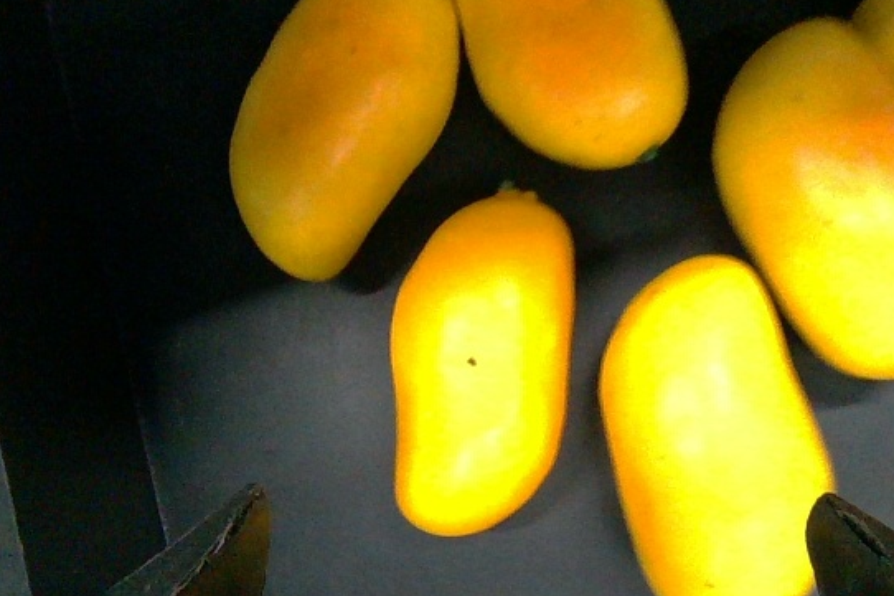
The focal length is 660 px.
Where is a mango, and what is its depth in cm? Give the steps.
Location: (348, 94)
Edge pixels: (267, 53), (419, 161)
Size in the image = √((419 − 267)² + (161 − 53)²) = 186 px
Real size ≈ 6.2 cm
Distance from the camera = focal length × real size ÷ size in the image = 660 × 6.2 ÷ 186 = 22.0 cm
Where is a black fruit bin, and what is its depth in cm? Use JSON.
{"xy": [147, 370], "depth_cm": 26.7}
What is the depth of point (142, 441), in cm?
26.5
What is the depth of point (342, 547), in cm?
25.3
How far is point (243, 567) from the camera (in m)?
0.088
